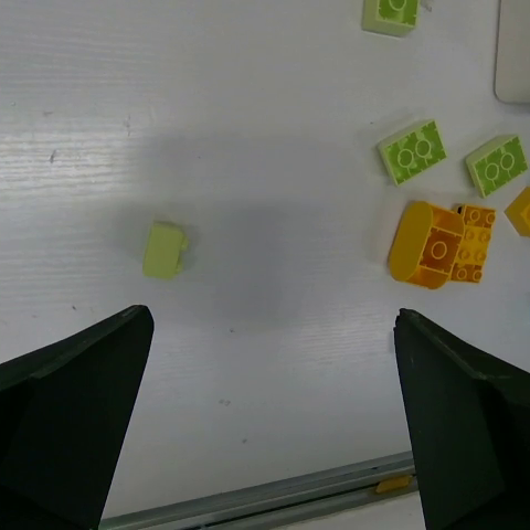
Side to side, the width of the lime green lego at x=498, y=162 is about 3.5 cm.
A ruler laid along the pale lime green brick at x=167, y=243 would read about 3.4 cm.
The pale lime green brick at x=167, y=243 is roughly 2.1 cm across.
